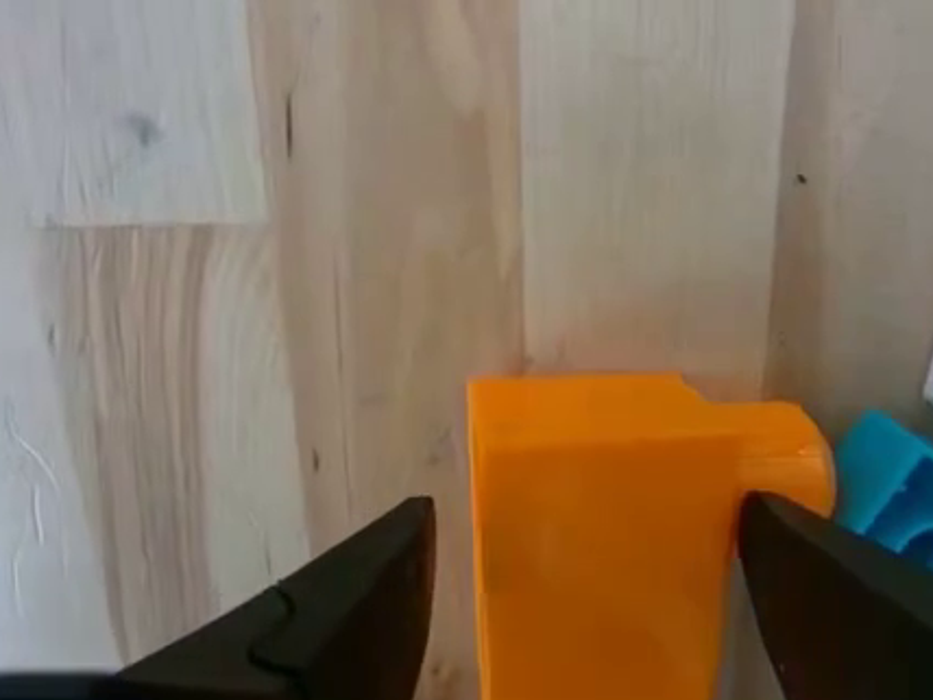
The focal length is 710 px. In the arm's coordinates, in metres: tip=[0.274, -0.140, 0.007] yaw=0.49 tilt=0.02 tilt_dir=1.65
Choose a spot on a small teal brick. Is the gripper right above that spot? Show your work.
Small teal brick: pixel (921, 502)
Going straight down, the gripper lands at: (596, 522)
Error right in the image ≈ 0.054 m
Error up in the image ≈ 0.001 m
Image right, in the arm's axes = (cos(yaw), sin(yaw)) = (cos(0.49), sin(0.49)) = (0.882, 0.471)
Image up, in the arm's axes = (-sin(yaw), cos(yaw)) = (-0.471, 0.882)
Move = error right × image right + error up × image up = 0.054 × (0.882, 0.471) + 0.001 × (-0.471, 0.882) = (0.047, 0.026) m
New position = tip + move = (0.274, -0.140) + (0.047, 0.026) = (0.321, -0.114) m
Length of the move = √(0.047² + 0.026²) = 0.054 m
Lined up (within 0.02 m)? 0.054 ≥ 0.02, so no
